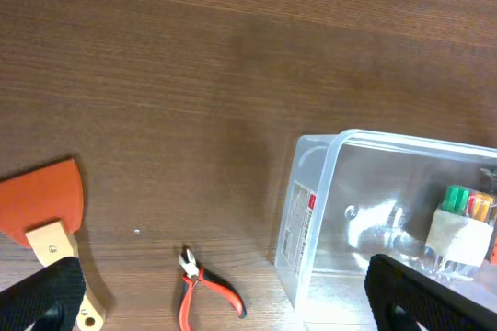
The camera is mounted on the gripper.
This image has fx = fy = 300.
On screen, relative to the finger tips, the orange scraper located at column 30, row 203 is higher.
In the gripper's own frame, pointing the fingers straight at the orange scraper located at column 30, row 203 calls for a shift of 7.5 in to the left and 3.4 in down.
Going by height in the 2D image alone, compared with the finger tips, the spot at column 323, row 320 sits lower.
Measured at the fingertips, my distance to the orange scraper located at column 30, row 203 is 10.6 in.
